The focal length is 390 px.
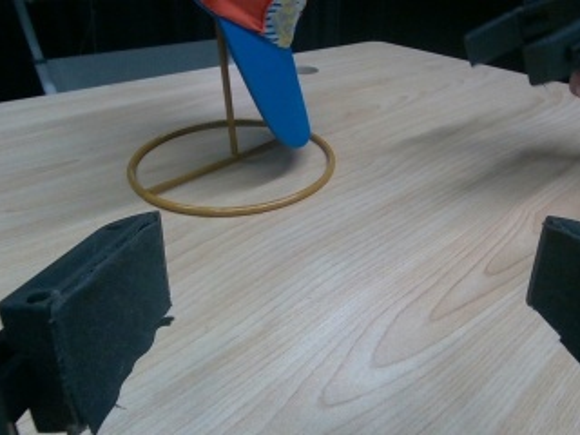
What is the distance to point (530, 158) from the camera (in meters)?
0.322

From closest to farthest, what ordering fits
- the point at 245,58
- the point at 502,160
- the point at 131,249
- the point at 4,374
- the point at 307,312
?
the point at 4,374, the point at 131,249, the point at 307,312, the point at 245,58, the point at 502,160

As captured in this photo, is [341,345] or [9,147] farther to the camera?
[9,147]

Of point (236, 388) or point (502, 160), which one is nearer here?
point (236, 388)

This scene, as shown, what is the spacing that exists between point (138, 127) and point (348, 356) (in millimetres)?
308

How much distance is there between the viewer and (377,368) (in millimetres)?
161

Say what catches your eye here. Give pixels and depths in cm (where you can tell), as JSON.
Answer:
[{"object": "brim", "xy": [263, 73], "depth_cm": 24.2}, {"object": "ring", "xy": [231, 171]}]

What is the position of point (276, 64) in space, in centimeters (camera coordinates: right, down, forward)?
(-0.8, -9.8, 25.2)

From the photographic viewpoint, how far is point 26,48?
4.682 feet

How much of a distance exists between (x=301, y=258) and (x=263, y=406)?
0.088 meters

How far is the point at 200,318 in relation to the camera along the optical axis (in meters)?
0.187

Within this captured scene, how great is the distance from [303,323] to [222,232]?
86mm

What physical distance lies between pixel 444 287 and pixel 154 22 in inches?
75.59

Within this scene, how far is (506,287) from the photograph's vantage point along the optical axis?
0.650 ft

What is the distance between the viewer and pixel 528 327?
0.580ft

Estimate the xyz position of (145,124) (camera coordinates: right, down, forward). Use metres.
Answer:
(-0.139, -0.091, 0.390)

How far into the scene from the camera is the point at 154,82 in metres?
0.502

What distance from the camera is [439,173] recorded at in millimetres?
301
